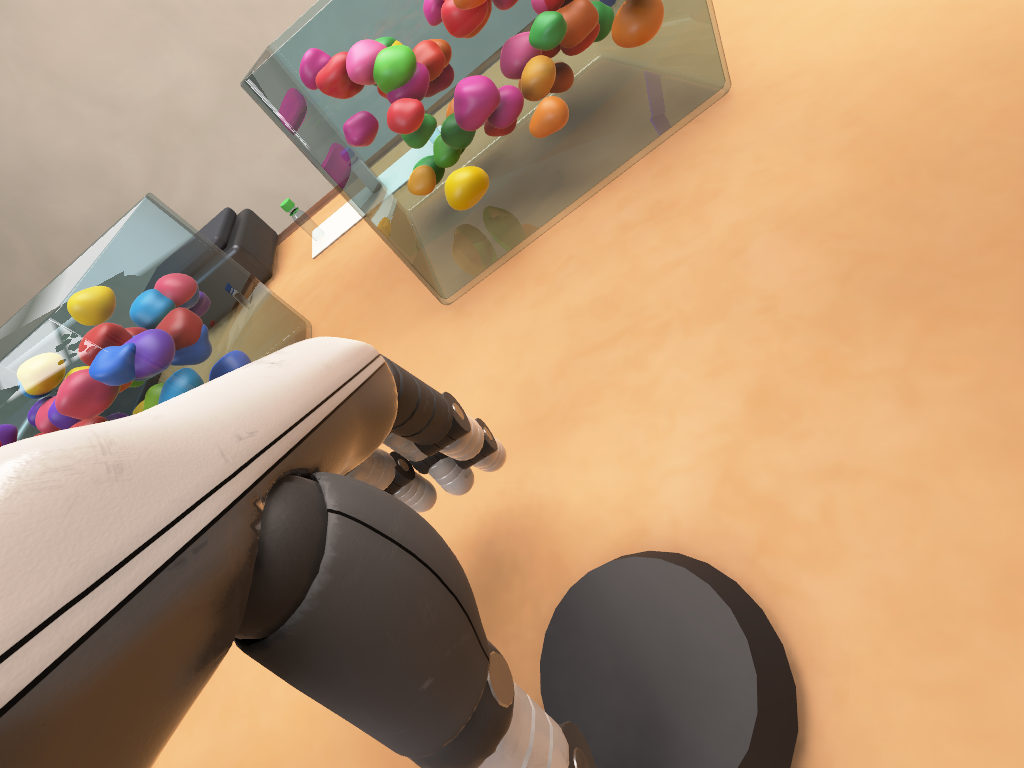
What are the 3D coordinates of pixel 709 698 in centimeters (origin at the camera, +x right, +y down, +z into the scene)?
(7.3, 11.7, 18.2)

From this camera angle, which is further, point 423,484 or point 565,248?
point 565,248

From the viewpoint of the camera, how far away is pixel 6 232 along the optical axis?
83.80 inches

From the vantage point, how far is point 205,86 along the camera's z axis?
203.3 centimetres

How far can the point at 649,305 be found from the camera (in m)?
0.35

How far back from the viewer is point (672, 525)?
0.840 ft

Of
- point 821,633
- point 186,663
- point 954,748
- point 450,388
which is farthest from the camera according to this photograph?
point 450,388

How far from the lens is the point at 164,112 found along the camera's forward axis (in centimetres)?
204.4

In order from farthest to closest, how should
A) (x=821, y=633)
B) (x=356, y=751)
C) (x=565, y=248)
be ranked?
(x=565, y=248) → (x=356, y=751) → (x=821, y=633)

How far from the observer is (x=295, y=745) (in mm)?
301

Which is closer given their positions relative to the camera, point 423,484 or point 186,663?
point 186,663

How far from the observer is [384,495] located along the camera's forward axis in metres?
0.11

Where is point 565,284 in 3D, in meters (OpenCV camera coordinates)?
(0.046, -0.085, 0.419)

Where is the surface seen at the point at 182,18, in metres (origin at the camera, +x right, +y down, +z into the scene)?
(-1.267, -1.405, 1.891)

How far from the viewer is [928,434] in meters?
0.22

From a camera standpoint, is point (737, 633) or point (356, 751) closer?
point (737, 633)

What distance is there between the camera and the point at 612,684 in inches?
7.94

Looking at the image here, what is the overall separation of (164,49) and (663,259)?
246.6 cm

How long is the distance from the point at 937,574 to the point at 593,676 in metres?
0.14

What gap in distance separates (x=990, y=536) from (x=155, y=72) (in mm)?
2722

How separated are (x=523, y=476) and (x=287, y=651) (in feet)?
0.79

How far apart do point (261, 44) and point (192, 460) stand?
8.419ft
